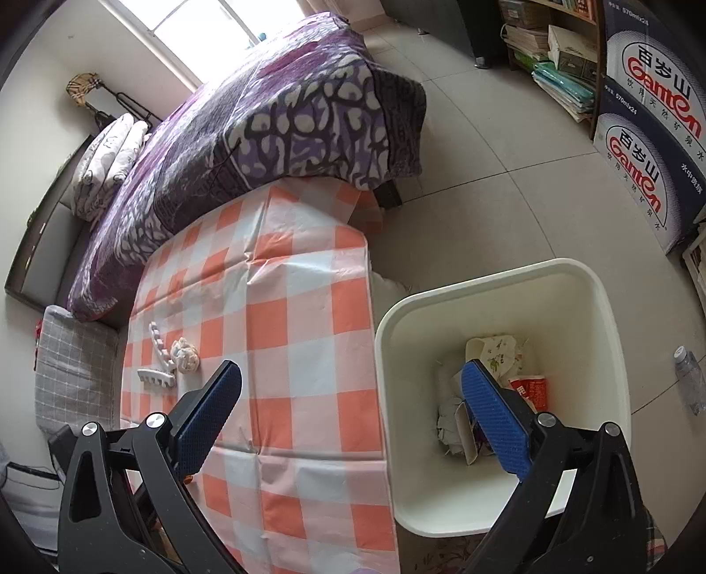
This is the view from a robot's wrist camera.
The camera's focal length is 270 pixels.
Compute the depth of point (399,158) in camera coordinates.
=> 439 mm
Compute the depth of point (178,180) in camera coordinates.
=> 453 mm
Compute the depth of point (374,120) in camera coordinates.
=> 377 mm
Compute the depth of point (202,262) in camera coordinates.
=> 400 mm
Compute the depth of point (129,375) in camera coordinates.
=> 422 mm
Compute the depth of point (377,468) in camera coordinates.
=> 191 mm
Say the depth of point (542,408).
=> 313 mm
